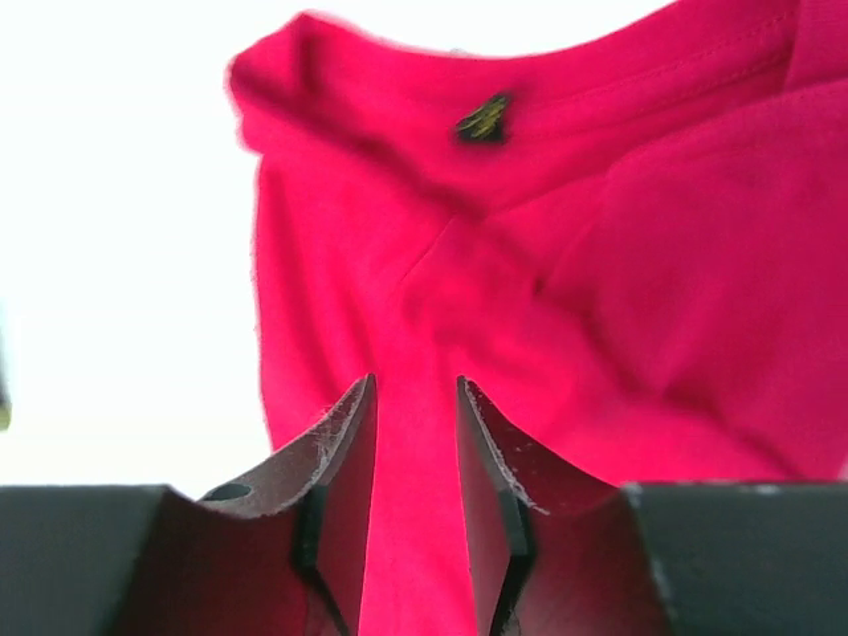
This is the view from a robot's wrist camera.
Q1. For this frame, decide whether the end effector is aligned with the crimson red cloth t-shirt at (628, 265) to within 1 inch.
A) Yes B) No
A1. B) No

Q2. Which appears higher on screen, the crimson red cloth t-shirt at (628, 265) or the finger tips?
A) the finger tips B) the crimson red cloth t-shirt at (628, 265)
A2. B) the crimson red cloth t-shirt at (628, 265)

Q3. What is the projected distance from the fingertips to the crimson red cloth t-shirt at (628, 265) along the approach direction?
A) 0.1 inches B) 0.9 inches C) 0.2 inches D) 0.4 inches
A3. B) 0.9 inches

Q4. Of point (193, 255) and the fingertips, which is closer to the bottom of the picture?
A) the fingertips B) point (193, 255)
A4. A) the fingertips

